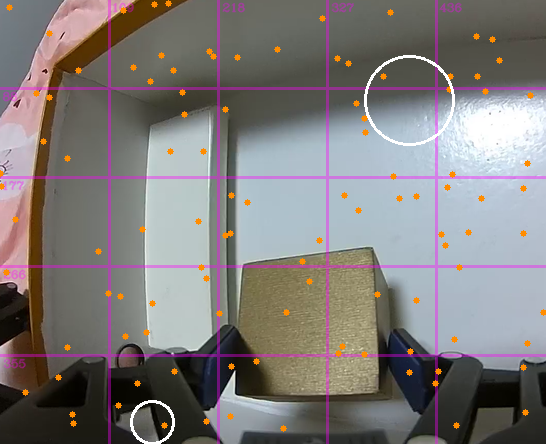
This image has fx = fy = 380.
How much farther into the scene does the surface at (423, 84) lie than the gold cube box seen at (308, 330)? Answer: 5.7 centimeters
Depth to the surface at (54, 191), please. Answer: 19.7 centimeters
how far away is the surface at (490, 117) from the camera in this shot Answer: 16.6 centimeters
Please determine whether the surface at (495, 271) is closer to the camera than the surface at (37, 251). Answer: yes
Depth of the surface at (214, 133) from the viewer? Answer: 23.2 centimeters
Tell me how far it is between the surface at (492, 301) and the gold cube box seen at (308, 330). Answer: 9.7 centimeters
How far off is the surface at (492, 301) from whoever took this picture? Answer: 16.0 centimeters
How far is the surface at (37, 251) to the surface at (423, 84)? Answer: 22.8 centimeters
